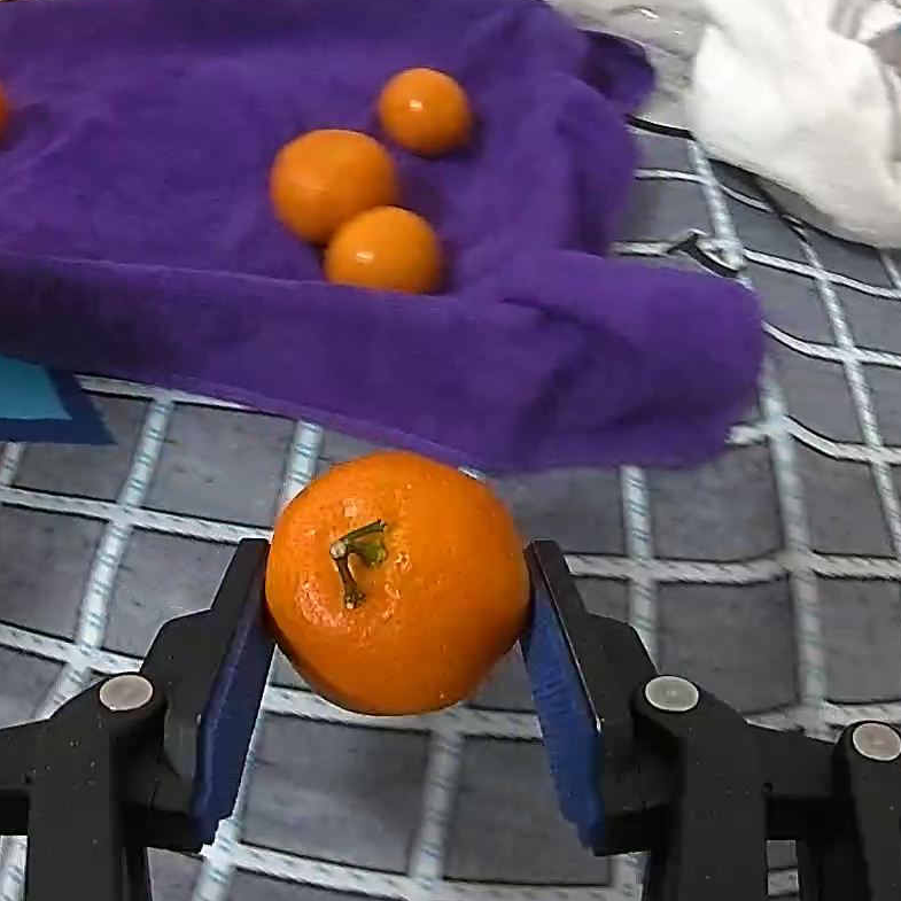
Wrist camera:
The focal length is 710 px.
Q1. Hey, how wide's the orange @ (x=394, y=580)? Roughly is fine. Write numbers in words.
A1. four centimetres

Q2. nearer the camera? the orange @ (x=394, y=580) or the purple towel
A2. the orange

Q3. Measure the white cloth @ (x=815, y=87) to the purple towel @ (x=119, y=238), straight line. Roughly is fine. Write numbers in words.
A3. twenty-five centimetres

Q4. Guess how far the white cloth is from the lens. Roughly is fine. Write numbers in words.
A4. twenty-one centimetres

